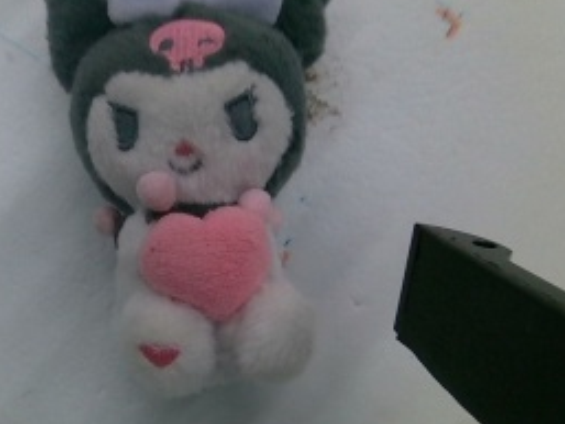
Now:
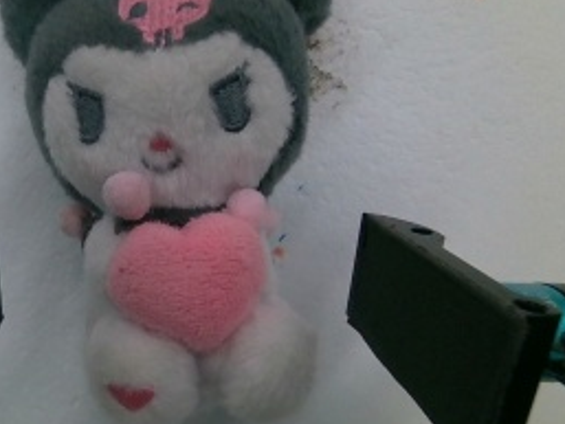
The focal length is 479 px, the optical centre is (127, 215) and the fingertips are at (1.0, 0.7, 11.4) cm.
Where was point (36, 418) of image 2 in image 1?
[65, 405]
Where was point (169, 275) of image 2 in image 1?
[192, 252]
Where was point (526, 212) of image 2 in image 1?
[501, 220]
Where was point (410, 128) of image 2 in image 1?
[396, 148]
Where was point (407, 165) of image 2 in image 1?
[395, 180]
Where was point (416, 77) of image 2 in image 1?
[401, 106]
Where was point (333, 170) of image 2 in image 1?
[330, 184]
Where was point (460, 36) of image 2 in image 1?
[437, 71]
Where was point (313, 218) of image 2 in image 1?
[314, 225]
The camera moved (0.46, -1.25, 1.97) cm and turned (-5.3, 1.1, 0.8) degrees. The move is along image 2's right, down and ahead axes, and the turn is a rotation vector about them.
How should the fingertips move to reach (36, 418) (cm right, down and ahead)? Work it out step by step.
In image 1: (65, 405)
Lens distortion: small
With the camera's turn undone = (65, 405) rotated by (5.3, -1.1, -0.8) degrees = (60, 357)
Shift in y = 357 - 418 = -61 px
Pixels from centre = 357 - 215 = 142 px
Depth = (focal length * move down - pixels from centre * move ahead) / shift = (479 * (-1.25) - 142 * 1.97) / (-61) = (-598.75 - 279.74) / (-61) = -878.49 / (-61) = 14.4 cm
Right of the camera = (x - centre x) * depth / focal length = (36 - 127) * 14.4 / 479 = -2.7 cm
Down from the camera = (y - centre y) * depth / focal length = (418 - 215) * 14.4 / 479 = 6.1 cm
Offset = (right, down, depth) - fingertips = (-2.7, 6.1, 14.4) - (1.0, 0.7, 11.4) = (-3.7, 5.4, 3.0) cm
Between the fingers? no
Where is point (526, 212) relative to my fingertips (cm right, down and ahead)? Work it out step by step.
In image 1: (501, 220)
Lens distortion: small
With the camera's turn undone = (501, 220) rotated by (5.3, -1.1, -0.8) degrees = (488, 171)
Shift in y = 171 - 212 = -41 px
Pixels from centre = 171 - 215 = -44 px
Depth = (focal length * move down - pixels from centre * move ahead) / shift = (479 * (-1.25) - (-44) * 1.97) / (-41) = (-598.75 - (-86.68)) / (-41) = -512.07 / (-41) = 12.5 cm
Right of the camera = (x - centre x) * depth / focal length = (526 - 127) * 12.5 / 479 = 10.4 cm
Down from the camera = (y - centre y) * depth / focal length = (212 - 215) * 12.5 / 479 = -0.1 cm
Offset = (right, down, depth) - fingertips = (10.4, -0.1, 12.5) - (1.0, 0.7, 11.4) = (9.4, -0.8, 1.1) cm
Between the fingers? no
